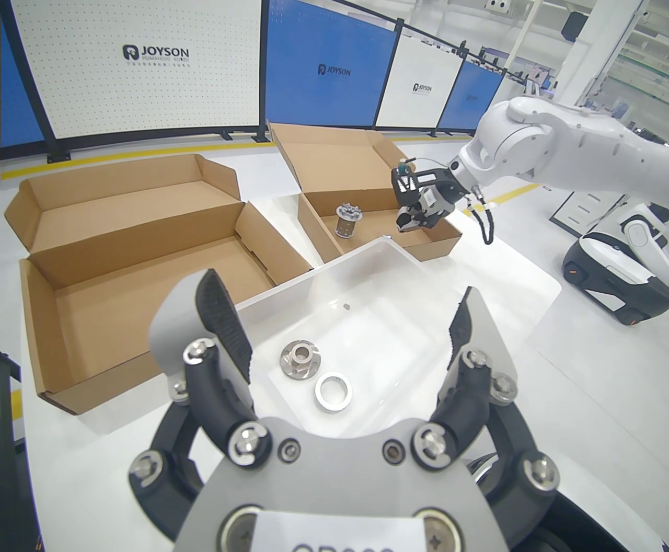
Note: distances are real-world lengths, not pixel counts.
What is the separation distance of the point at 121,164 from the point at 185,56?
1.427 m

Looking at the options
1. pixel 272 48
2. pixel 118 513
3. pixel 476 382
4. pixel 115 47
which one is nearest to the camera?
pixel 476 382

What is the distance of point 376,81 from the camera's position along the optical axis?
2.070 m

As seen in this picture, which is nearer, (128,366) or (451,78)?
(128,366)

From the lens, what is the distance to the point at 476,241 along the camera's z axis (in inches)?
26.53

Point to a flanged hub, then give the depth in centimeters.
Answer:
[299,358], 35.6 centimeters

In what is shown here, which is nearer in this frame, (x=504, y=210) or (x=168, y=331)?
(x=168, y=331)

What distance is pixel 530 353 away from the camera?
116.8cm

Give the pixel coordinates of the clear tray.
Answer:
(313, 277)

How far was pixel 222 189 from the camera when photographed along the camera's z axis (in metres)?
0.507

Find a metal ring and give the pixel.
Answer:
[333,391]

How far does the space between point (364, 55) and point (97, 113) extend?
1867mm

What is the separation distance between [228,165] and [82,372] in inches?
65.79

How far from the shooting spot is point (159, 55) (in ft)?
4.193

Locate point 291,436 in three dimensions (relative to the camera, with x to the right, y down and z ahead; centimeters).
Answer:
(-1.0, 4.0, 6.3)

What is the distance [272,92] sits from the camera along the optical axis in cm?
171.4

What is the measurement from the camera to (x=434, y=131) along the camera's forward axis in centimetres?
305.0

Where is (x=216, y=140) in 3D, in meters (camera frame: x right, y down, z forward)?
(-0.853, -1.028, 1.820)

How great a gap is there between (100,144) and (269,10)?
4.274ft

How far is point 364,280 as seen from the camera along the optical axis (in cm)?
47.3
